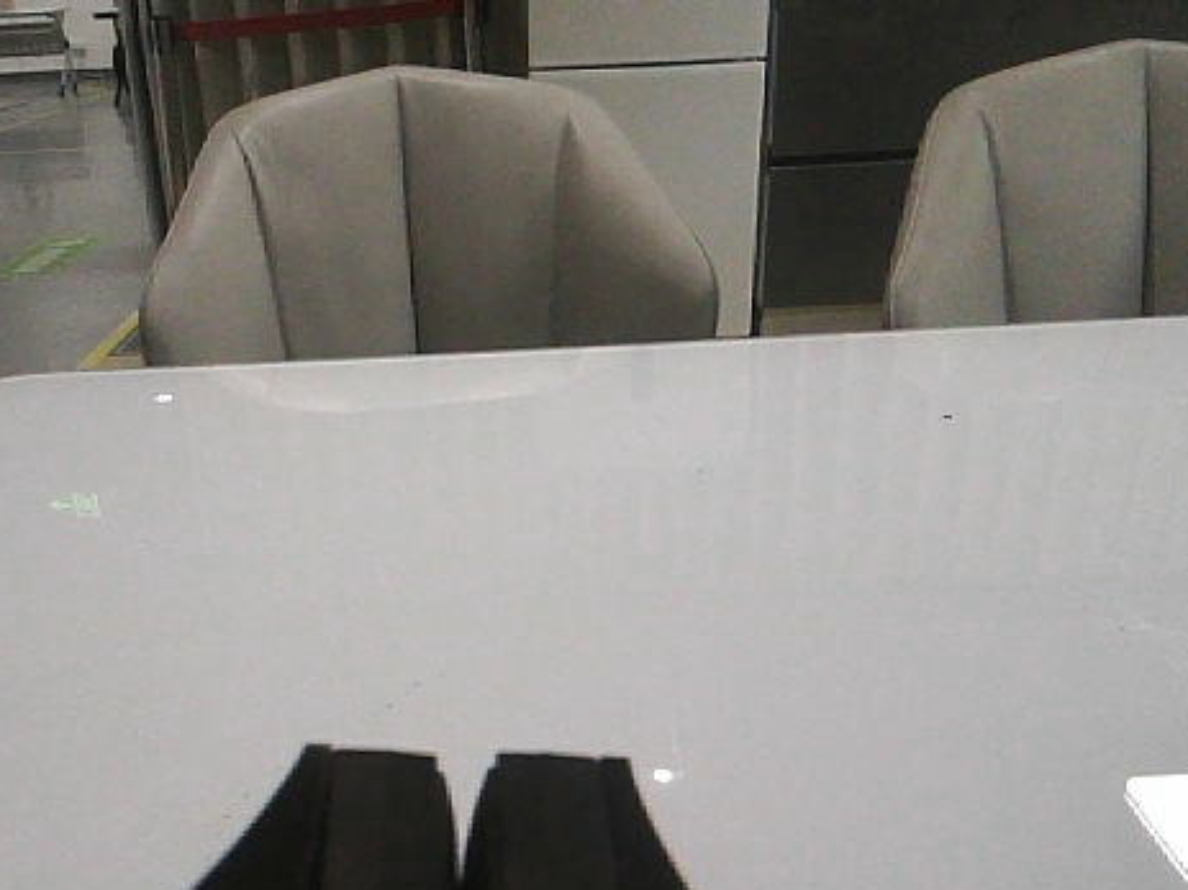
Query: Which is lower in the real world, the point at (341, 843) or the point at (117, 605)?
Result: The point at (117, 605).
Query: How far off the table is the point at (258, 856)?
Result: 19.1 cm.
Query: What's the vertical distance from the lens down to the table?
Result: 25.2 cm.
